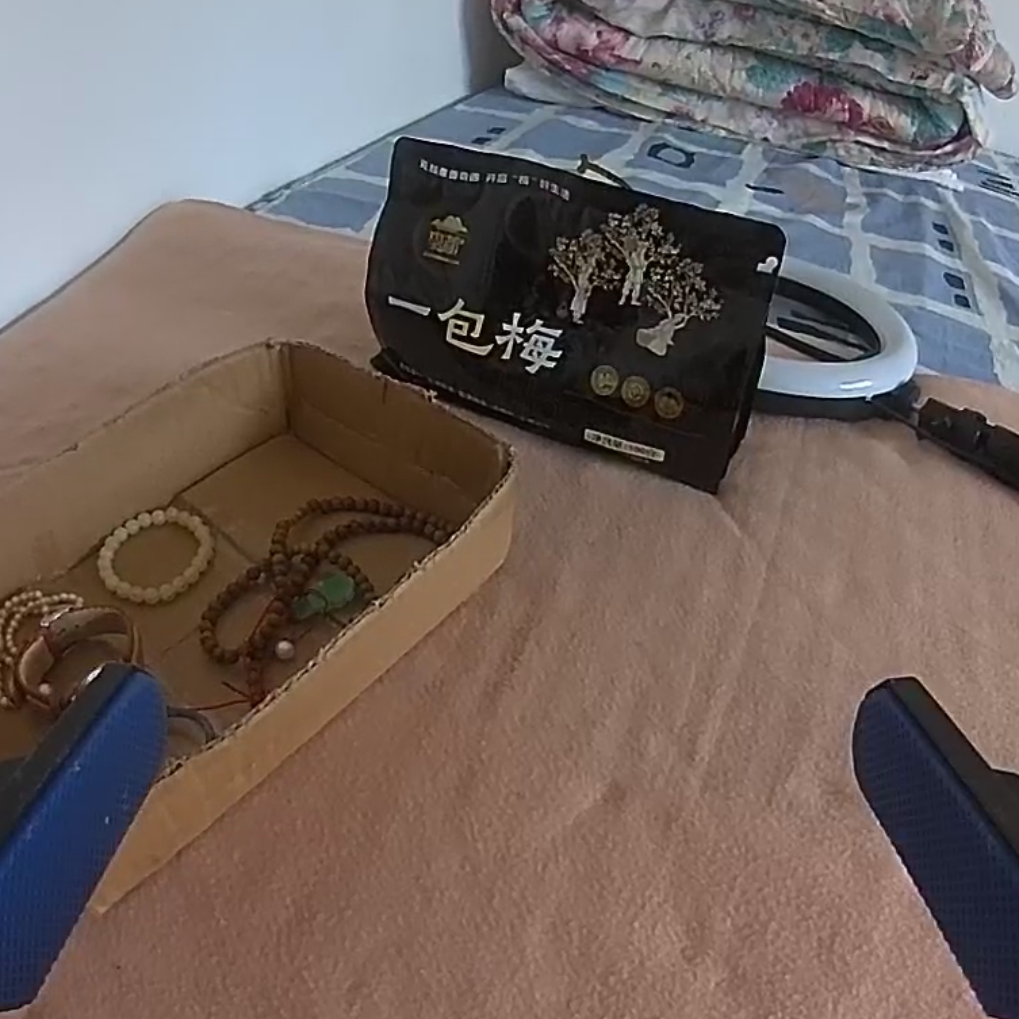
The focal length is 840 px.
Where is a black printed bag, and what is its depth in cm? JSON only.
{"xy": [581, 310], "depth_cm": 45.4}
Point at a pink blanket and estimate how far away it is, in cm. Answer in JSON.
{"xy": [566, 945], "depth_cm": 24.7}
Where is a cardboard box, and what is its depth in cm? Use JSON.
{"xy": [259, 432], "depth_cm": 45.2}
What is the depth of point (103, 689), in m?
0.096
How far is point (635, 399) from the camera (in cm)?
44.6
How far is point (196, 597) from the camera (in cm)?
36.5
